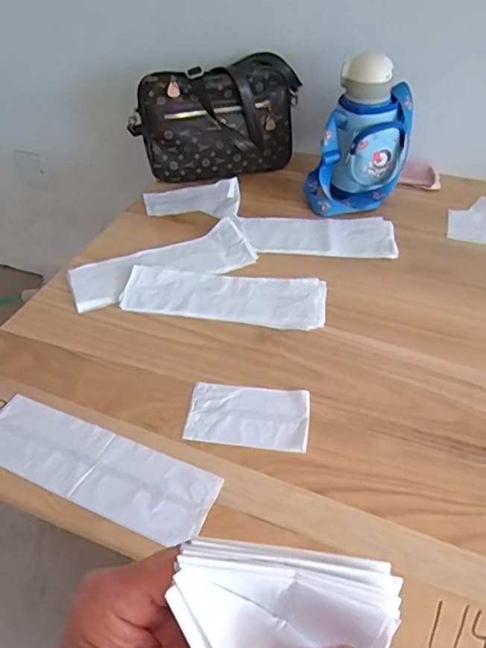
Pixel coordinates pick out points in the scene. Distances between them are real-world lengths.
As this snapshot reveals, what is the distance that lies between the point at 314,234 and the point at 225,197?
0.518 ft

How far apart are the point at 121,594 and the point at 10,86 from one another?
1288 mm

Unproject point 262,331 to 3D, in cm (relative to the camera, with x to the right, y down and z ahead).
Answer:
(2.4, 0.9, 61.6)

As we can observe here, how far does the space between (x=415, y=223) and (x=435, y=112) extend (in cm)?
43.0

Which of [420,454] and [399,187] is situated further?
[399,187]

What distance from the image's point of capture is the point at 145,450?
1.625 ft

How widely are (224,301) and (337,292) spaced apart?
146 mm

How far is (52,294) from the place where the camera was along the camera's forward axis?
65.9cm

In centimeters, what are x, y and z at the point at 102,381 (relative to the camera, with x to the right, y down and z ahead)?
(-15.5, 6.4, 56.0)

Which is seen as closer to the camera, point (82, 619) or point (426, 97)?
point (82, 619)

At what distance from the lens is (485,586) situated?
15.98 inches

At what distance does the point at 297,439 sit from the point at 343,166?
454 mm

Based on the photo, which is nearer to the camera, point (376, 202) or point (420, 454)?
point (420, 454)

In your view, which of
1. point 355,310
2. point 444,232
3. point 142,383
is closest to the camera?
point 142,383

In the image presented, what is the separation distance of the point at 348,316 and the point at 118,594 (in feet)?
1.557

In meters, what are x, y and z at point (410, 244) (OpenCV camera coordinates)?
(0.240, -0.114, 0.728)

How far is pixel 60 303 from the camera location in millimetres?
647

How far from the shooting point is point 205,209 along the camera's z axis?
2.675 ft

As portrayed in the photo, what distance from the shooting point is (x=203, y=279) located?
0.680 meters

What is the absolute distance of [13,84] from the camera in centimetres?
118.3

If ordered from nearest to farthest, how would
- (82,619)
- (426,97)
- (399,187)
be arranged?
(82,619) → (399,187) → (426,97)

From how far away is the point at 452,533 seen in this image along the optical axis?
438mm

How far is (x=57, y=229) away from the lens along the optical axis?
1346 millimetres
